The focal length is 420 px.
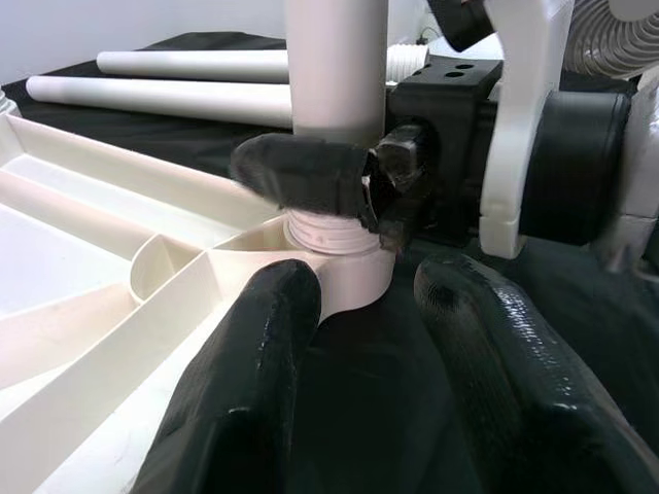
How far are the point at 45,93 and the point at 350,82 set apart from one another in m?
0.453

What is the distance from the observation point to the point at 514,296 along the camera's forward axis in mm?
72

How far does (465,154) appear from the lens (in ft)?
0.390

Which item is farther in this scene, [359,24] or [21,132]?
[21,132]

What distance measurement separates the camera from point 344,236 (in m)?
0.161

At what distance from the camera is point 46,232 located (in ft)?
0.832

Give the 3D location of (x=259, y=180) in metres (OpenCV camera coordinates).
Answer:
(-0.024, -0.021, 0.138)

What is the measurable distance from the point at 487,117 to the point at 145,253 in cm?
14.7

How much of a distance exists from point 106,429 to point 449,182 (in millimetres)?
135

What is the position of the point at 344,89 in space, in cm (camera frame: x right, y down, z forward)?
(0.4, -5.0, 13.3)

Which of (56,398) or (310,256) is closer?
(56,398)

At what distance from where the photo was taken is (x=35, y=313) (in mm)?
156

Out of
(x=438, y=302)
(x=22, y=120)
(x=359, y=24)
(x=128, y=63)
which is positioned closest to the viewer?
(x=438, y=302)

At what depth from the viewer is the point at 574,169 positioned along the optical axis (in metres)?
0.106

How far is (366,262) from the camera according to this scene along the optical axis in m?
0.175

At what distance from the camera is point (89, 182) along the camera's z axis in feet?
0.960

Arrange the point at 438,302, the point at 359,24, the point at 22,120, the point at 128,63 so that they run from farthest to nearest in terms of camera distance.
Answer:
the point at 128,63, the point at 22,120, the point at 359,24, the point at 438,302

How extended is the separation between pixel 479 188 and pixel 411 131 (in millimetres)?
26

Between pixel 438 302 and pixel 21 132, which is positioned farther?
pixel 21 132

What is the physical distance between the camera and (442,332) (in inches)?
3.44

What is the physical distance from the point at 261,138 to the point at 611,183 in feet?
0.329

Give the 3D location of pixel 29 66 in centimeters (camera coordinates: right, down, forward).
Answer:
(-33.7, -19.9, 46.5)
